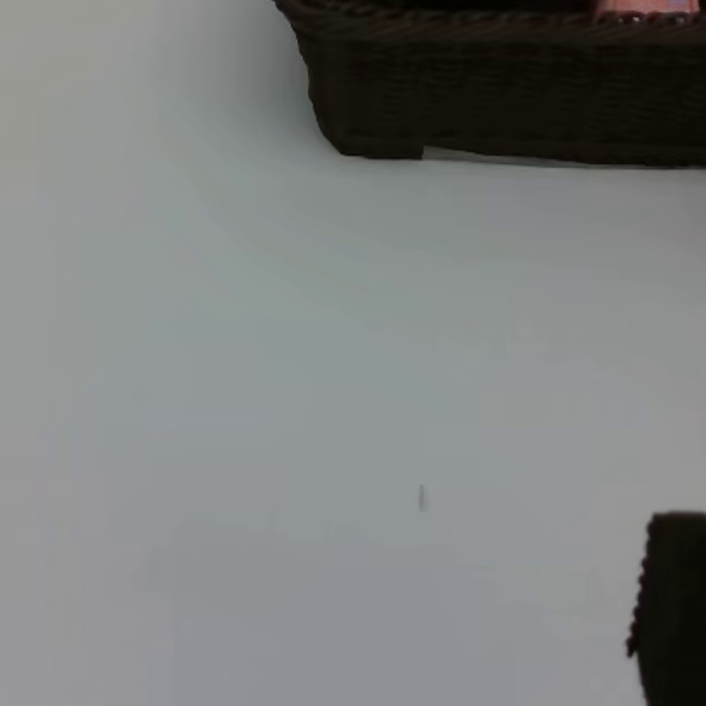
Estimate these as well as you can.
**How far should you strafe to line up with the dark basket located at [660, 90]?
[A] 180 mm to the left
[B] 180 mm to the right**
B

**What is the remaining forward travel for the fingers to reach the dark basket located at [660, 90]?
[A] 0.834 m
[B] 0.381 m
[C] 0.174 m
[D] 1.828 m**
B

